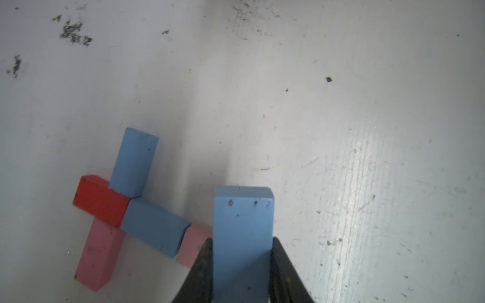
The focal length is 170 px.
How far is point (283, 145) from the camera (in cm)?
16.1
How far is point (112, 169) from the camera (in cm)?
18.6
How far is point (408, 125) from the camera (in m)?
0.146
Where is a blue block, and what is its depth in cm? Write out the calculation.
Position in the image: (242, 223)
Endpoints: (213, 244), (271, 245)
Apparent size = sqrt((271 - 213)**2 + (245 - 244)**2) = 58 px
Real size ~ 2.7 cm
Depth = focal length * real size / apparent size = 170 * 2.7 / 58 = 7.9 cm
